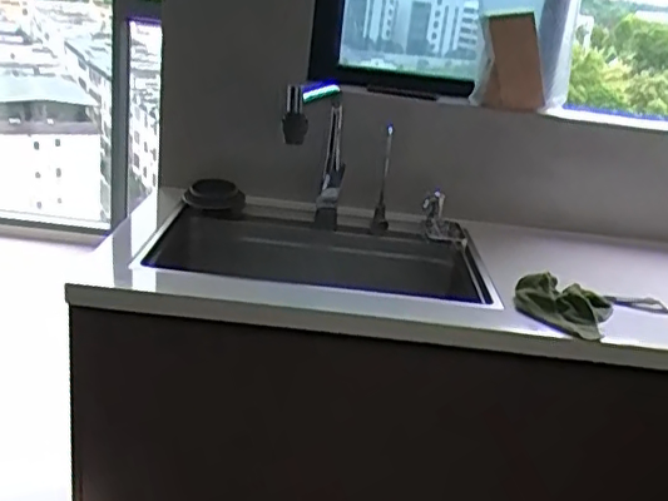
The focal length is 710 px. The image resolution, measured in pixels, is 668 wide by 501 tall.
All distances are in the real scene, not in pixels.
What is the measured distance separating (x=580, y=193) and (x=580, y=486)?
2.372ft

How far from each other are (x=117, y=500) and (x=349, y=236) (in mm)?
693

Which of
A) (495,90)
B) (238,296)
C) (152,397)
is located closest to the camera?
(238,296)

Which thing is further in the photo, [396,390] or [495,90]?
[495,90]

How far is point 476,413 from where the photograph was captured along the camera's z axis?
1274 millimetres

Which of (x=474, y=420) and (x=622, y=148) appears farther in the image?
(x=622, y=148)

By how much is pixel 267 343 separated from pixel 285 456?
294mm

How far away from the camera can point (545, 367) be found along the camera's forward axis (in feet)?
3.997

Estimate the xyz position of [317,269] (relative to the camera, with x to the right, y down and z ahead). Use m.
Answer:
(-0.034, 0.041, 1.487)

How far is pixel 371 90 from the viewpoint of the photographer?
1458 millimetres

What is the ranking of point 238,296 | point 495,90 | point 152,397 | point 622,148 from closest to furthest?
point 238,296 → point 152,397 → point 495,90 → point 622,148

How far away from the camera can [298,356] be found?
3.899 feet

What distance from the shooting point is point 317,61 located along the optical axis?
5.307 ft

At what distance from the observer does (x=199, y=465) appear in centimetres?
133.6

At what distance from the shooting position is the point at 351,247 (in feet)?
4.885

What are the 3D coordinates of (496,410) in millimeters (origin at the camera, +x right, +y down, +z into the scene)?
(292, 287, 1265)

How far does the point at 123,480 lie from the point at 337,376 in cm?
47.4

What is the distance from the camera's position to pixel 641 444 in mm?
1291

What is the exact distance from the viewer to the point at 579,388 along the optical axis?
4.081 feet

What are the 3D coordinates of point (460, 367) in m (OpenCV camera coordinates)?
(0.218, 0.202, 1.212)

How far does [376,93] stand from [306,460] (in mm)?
742

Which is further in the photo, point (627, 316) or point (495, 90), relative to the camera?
point (495, 90)

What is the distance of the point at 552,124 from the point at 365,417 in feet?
2.777
